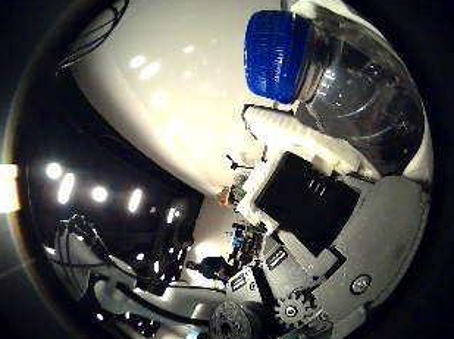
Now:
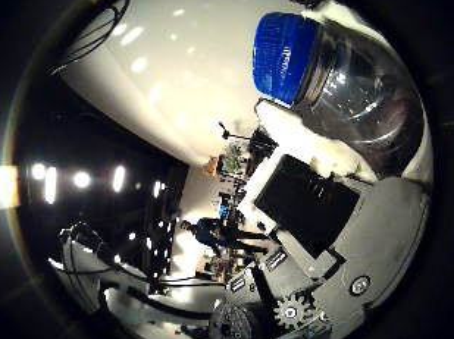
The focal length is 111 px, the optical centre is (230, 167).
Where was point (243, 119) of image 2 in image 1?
[250, 150]
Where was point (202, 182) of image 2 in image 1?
[215, 212]
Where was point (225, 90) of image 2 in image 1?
[229, 126]
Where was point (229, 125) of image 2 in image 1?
[237, 156]
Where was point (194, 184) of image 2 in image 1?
[208, 213]
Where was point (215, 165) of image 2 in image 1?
[227, 194]
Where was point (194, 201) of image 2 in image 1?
[207, 231]
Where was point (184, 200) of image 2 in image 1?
[197, 229]
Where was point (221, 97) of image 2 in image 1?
[226, 132]
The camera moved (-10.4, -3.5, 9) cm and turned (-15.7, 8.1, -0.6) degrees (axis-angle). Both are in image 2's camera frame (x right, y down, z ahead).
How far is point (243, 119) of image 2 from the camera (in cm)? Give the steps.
Same point in image 1: (250, 150)
Lens distortion: small
Without the rotation = (250, 150) rotated by (15.7, -8.1, 0.6) degrees = (235, 117)
Parallax in x = 235 - 243 = -8 px, too small to triangulate
Depth by eye ≈ 114.1 cm
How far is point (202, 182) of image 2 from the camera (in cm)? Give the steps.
Same point in image 1: (215, 212)
Lens distortion: small
Without the rotation = (215, 212) rotated by (15.7, -8.1, 0.6) degrees = (200, 180)
Parallax in x = 200 - 202 = -2 px, too small to triangulate
Depth by eye ≈ 627.9 cm
